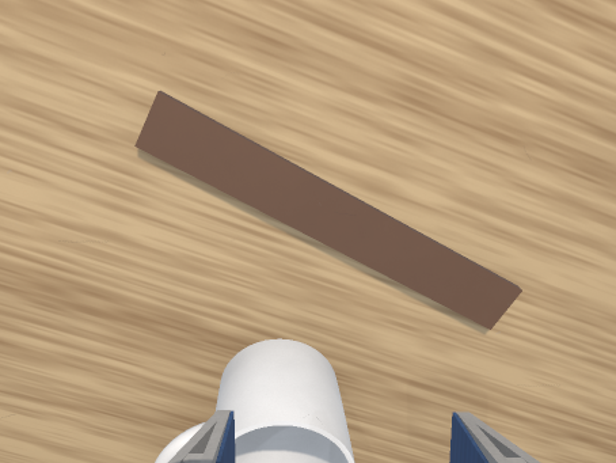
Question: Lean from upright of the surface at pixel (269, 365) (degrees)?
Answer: 1

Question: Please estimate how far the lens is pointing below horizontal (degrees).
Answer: 70

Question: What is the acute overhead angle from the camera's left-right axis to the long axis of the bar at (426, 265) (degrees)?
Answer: 30

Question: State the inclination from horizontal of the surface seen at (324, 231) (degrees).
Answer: 0

